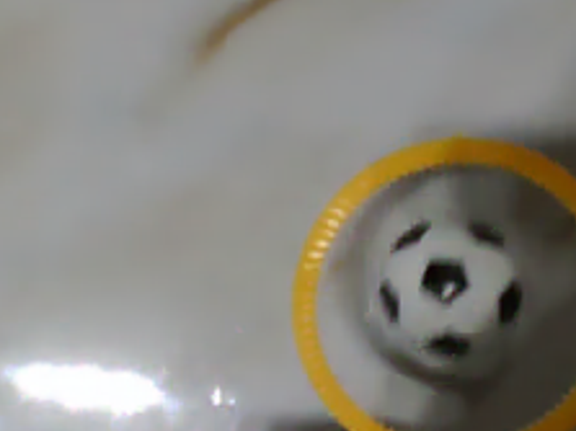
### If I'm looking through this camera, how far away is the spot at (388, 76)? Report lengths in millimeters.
309 mm

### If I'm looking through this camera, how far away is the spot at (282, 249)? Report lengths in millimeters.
305 mm

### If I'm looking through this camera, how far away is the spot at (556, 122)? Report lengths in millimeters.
309 mm

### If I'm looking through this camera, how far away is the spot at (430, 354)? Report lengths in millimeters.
303 mm

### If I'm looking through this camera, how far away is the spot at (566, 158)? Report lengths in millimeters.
309 mm

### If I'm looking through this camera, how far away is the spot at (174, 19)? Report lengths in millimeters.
308 mm

